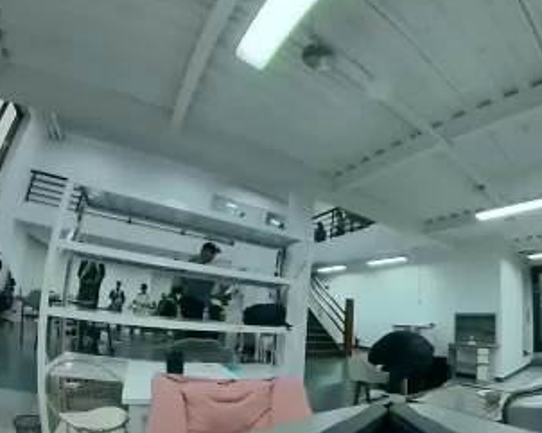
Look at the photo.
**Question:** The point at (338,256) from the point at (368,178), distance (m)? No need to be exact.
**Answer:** 3.1

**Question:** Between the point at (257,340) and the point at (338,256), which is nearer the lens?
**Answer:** point at (257,340)

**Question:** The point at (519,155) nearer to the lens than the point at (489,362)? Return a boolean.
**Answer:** true

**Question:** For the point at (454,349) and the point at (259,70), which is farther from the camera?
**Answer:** point at (454,349)

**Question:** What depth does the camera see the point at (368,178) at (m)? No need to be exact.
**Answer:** 3.1

